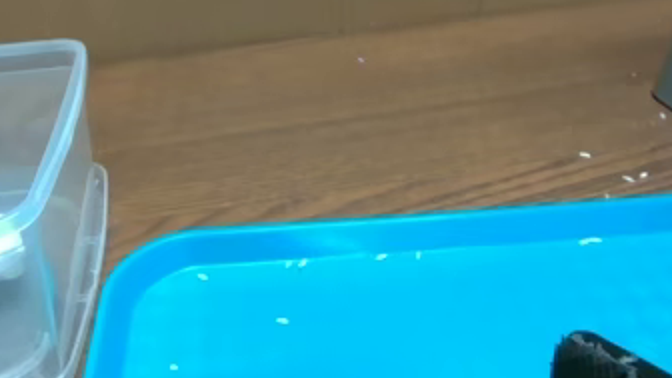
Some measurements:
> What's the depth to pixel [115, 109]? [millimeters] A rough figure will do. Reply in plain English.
It's about 513 millimetres away.
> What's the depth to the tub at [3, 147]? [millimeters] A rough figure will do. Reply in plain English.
It's about 391 millimetres away.
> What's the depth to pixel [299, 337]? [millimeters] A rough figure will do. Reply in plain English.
It's about 319 millimetres away.
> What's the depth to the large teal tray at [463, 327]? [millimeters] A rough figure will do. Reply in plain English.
It's about 328 millimetres away.
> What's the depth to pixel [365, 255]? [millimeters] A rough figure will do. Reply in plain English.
It's about 368 millimetres away.
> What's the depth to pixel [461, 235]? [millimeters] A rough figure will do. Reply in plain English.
It's about 377 millimetres away.
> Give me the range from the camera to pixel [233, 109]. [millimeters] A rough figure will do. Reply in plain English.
Estimated at 513 millimetres.
